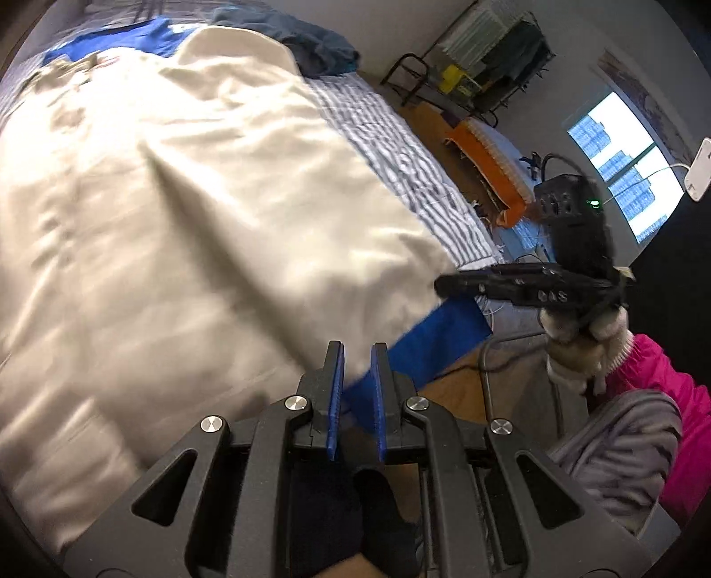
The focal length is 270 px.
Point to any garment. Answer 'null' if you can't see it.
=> (177, 200)
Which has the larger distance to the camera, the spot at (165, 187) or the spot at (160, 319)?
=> spot at (165, 187)
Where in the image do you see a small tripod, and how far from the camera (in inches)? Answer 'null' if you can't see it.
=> null
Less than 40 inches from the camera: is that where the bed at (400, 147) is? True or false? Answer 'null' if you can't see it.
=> true
